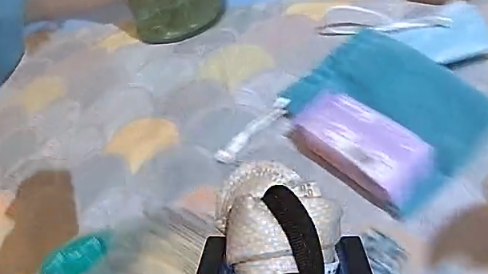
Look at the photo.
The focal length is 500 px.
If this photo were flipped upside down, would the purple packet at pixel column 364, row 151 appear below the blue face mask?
no
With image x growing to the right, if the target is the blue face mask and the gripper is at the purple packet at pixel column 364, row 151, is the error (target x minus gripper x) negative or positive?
positive
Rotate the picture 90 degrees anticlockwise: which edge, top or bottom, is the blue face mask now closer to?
top
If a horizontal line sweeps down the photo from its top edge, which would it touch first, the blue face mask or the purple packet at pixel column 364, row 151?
the blue face mask
